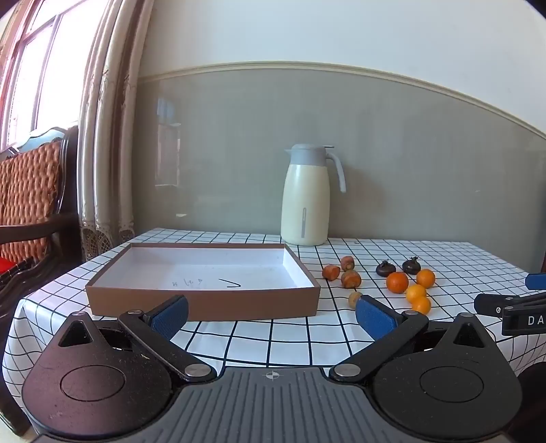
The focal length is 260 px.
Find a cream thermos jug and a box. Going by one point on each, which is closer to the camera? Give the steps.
Cream thermos jug: pixel (306, 197), depth ≈ 65.3 cm
Box: pixel (224, 280), depth ≈ 44.6 cm
Comparison: 44.6 < 65.3
Closer: box
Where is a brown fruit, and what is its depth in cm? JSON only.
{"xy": [330, 271], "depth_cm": 46.6}
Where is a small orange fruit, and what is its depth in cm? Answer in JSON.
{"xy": [397, 282], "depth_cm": 40.5}
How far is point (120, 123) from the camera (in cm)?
67.4
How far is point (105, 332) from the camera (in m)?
0.078
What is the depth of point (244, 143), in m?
0.762
